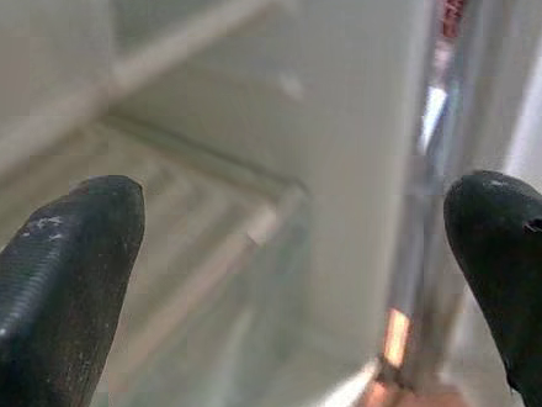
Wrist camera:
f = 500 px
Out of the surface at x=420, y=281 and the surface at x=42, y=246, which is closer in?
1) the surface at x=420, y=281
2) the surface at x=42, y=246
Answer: 2
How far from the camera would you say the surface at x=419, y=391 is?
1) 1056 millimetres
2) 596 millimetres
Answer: 2
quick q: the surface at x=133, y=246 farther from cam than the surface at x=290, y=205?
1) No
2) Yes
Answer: 1
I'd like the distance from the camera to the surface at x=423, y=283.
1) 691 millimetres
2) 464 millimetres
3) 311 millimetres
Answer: 2
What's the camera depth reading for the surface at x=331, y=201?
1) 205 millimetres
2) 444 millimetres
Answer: 2
